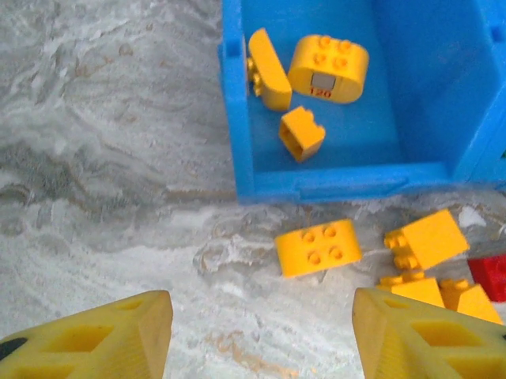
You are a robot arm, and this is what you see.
Query: Looking at the image, are the gripper's fingertips to the left or to the right of the yellow brick @ (x=301, y=136)?
Result: left
Query: in the photo, which way should the gripper shift sideways to get in line with the orange-yellow brick @ (x=462, y=298)?
Result: right
Query: Tell me if the orange-yellow lego @ (x=324, y=246) is on the left or right side of the fingertips as seen in the image.
Result: right
